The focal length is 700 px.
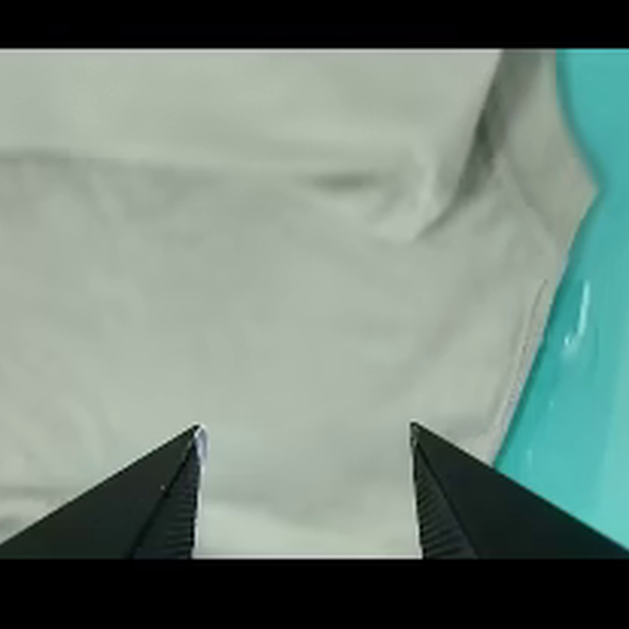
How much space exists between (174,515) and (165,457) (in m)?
0.012

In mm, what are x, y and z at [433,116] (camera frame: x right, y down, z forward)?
(47, -79, 285)

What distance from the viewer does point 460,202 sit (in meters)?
0.295

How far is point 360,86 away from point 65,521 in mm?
224

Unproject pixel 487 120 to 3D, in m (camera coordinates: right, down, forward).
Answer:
(0.069, -0.077, 0.287)

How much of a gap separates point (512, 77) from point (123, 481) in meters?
0.226

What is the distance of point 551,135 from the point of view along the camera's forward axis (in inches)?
11.12

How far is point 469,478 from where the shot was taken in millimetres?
141

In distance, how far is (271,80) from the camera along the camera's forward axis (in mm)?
288

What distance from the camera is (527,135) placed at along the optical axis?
285 millimetres

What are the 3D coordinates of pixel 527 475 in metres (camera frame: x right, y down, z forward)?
(0.093, 0.071, 0.309)

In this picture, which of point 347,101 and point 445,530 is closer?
point 445,530

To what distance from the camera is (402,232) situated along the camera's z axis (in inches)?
11.76

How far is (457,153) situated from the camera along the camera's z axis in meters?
0.286

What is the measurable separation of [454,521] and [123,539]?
0.231ft

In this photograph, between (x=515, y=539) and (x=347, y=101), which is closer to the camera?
(x=515, y=539)

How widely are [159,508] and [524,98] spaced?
225 mm

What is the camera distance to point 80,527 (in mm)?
109

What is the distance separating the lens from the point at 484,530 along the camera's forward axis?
13.0 cm

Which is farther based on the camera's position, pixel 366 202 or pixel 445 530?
pixel 366 202
